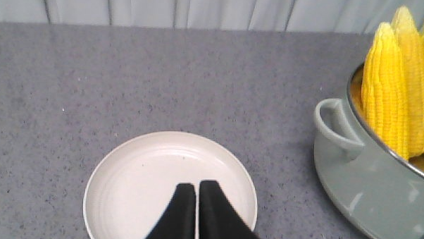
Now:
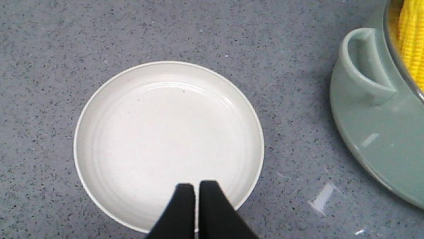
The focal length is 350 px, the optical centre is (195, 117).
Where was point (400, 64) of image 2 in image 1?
[363, 120]
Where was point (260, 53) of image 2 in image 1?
[251, 128]
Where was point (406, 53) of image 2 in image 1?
[371, 118]
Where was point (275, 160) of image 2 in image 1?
[269, 218]
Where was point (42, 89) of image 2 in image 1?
[58, 157]
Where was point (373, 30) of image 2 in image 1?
[340, 100]
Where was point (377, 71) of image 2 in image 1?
[347, 131]
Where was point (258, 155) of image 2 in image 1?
[252, 210]
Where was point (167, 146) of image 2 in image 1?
hidden
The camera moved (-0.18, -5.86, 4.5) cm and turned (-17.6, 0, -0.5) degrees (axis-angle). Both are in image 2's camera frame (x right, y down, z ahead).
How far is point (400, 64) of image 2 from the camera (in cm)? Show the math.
In image 1: (363, 120)
Lens distortion: small
With the camera's turn undone = (363, 120) rotated by (17.6, 0, 0.5) degrees = (371, 11)
Disparity in y = 11 - 64 = -53 px
Pixels from centre = 11 - 117 = -106 px
Depth = (focal length · move down - pixels from centre · move ahead) / disparity = (350 · (-5.86) - (-106) · 4.5) / (-53) = (-2051 - (-477)) / (-53) = -1574 / (-53) = 29.7 cm
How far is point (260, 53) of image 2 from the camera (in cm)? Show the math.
In image 1: (251, 128)
Lens distortion: small
With the camera's turn undone = (251, 128) rotated by (17.6, 0, 0.5) degrees = (254, 18)
Disparity in y = 18 - 53 = -35 px
Pixels from centre = 18 - 117 = -99 px
Depth = (focal length · move down - pixels from centre · move ahead) / disparity = (350 · (-5.86) - (-99) · 4.5) / (-35) = (-2051 - (-445.5)) / (-35) = -1605.5 / (-35) = 45.9 cm
